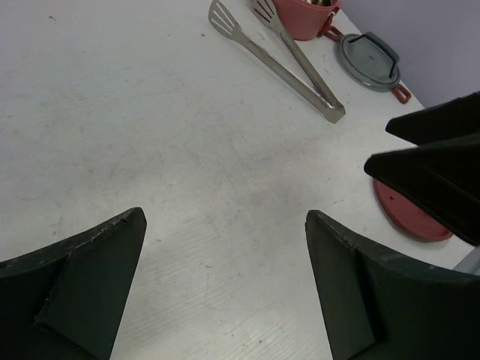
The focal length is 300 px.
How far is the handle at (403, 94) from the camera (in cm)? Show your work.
Physical span: about 3.6 cm
Endpoints: (396, 86), (408, 101)
Span in pixels = sqrt((408 - 396)^2 + (101 - 86)^2) = 19 px
Depth = focal length * physical span / span in pixels = 300 * 3.6 / 19 = 56.8 cm
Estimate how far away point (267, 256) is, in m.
0.329
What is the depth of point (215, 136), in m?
0.380
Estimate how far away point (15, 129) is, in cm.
29.9
